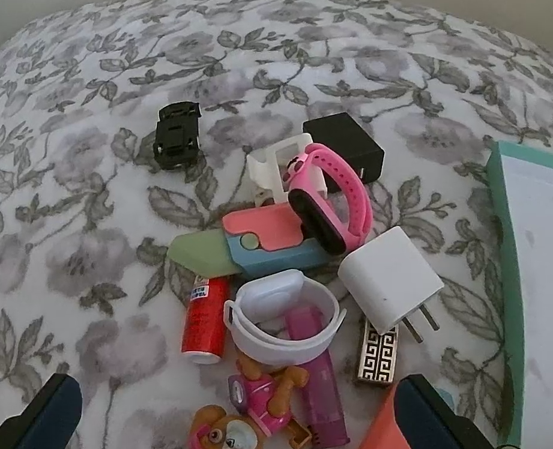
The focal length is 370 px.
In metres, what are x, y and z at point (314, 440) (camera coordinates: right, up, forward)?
(0.022, -0.110, 0.167)

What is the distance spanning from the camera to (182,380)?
0.194 metres

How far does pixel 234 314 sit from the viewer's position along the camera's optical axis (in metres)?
0.178

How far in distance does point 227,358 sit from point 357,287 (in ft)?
0.275

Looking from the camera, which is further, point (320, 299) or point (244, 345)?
point (320, 299)

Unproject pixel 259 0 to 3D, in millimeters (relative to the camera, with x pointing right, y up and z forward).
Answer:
(-15, 313, 447)

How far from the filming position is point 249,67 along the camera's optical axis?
328 millimetres

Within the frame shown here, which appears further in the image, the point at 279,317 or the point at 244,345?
the point at 279,317

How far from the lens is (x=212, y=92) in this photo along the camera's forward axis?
1.054 ft

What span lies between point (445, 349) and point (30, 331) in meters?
0.279

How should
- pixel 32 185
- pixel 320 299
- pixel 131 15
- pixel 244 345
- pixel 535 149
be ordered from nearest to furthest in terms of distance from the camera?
1. pixel 244 345
2. pixel 320 299
3. pixel 535 149
4. pixel 32 185
5. pixel 131 15

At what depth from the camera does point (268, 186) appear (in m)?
0.240

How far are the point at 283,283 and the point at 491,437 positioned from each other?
156 mm

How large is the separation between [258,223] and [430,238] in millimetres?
116

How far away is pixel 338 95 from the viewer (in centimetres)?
31.6

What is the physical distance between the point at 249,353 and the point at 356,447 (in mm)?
79

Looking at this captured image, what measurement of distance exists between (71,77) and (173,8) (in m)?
0.185

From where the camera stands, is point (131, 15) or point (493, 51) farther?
point (131, 15)

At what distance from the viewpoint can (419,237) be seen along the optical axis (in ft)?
0.771

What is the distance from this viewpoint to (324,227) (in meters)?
0.202

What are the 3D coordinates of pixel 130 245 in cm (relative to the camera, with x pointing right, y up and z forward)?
(-10.3, -1.3, 24.6)

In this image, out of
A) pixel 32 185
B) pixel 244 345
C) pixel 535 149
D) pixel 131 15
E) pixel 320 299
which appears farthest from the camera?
pixel 131 15

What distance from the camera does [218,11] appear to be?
43.9 centimetres
